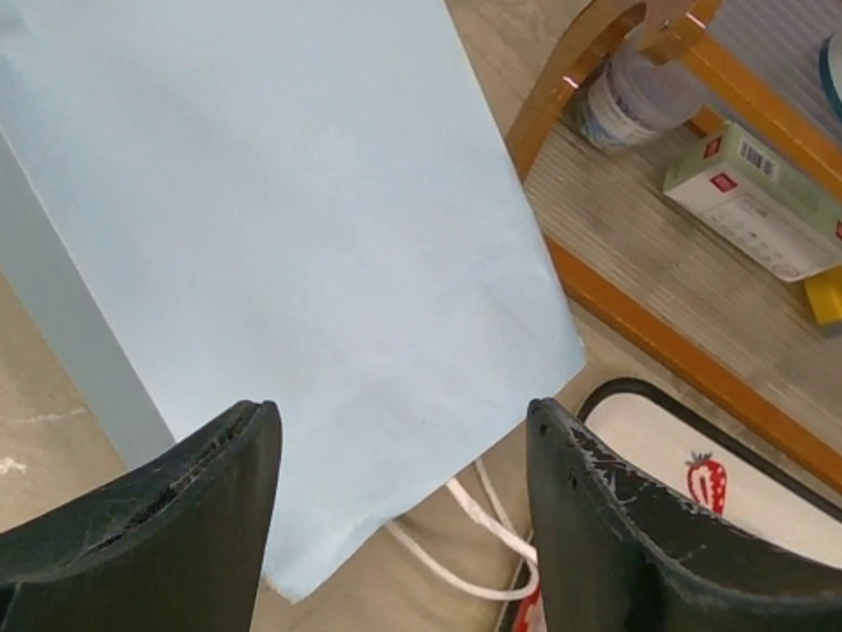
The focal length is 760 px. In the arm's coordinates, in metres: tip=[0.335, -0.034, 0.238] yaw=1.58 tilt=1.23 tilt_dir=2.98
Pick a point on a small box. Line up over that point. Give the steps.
Small box: pixel (733, 183)
Spot straight below the gripper: (201, 495)
Offset right in the image: about 0.280 m
Offset up in the image: about 0.187 m
Image right, in the arm's axes = (cos(yaw), sin(yaw)) = (cos(1.58), sin(1.58)) = (-0.009, 1.000)
Image up, in the arm's axes = (-sin(yaw), cos(yaw)) = (-1.000, -0.009)
Move = offset right * image right + offset up * image up = 0.280 * (-0.009, 1.000) + 0.187 * (-1.000, -0.009) = (-0.190, 0.278) m
Goal = tip + move = (0.335, -0.034) + (-0.190, 0.278) = (0.145, 0.244) m
Length of the move = sqrt((-0.190)^2 + 0.278^2) = 0.337 m
Lined up to begin with (within 0.02 m)? 0.337 >= 0.02, so no
